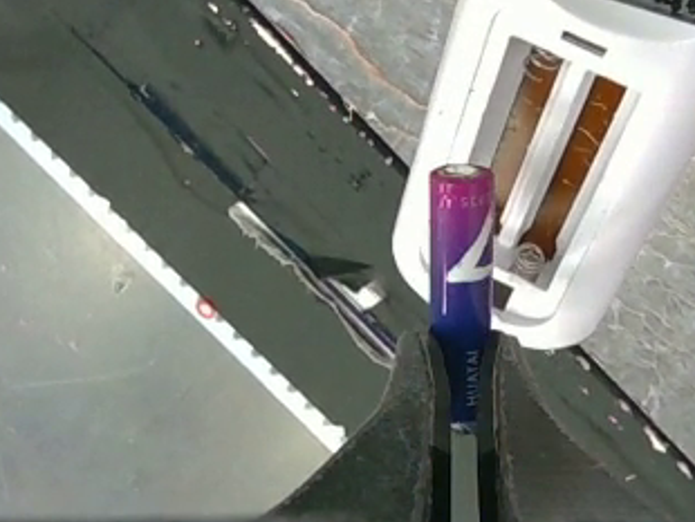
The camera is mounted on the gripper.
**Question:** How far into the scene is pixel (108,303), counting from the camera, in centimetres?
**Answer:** 41.9 centimetres.

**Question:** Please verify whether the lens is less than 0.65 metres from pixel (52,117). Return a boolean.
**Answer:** true

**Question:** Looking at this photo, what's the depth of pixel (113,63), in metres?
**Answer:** 0.356 metres from the camera.

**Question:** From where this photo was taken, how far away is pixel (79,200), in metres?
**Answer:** 0.398 metres or so.

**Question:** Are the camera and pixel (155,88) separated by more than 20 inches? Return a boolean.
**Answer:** false

